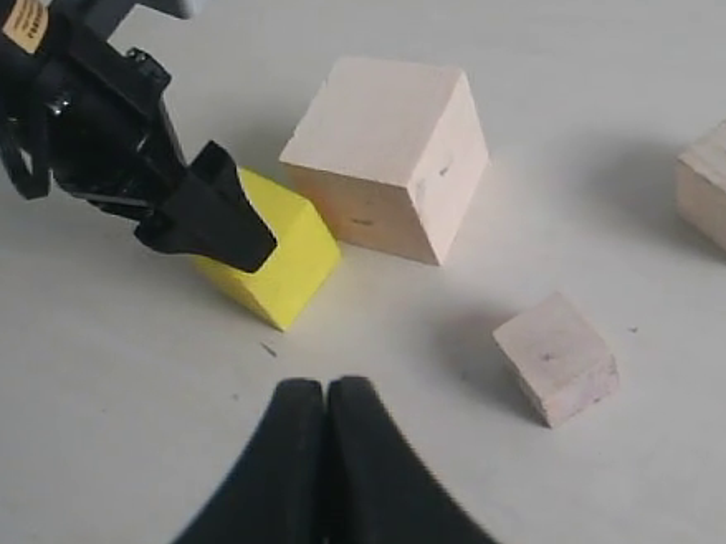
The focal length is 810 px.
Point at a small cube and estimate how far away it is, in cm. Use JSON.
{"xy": [389, 154], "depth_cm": 42.0}
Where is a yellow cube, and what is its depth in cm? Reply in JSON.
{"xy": [305, 260], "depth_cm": 46.9}
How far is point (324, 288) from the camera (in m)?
0.487
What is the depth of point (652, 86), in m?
0.485
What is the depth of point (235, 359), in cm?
48.3
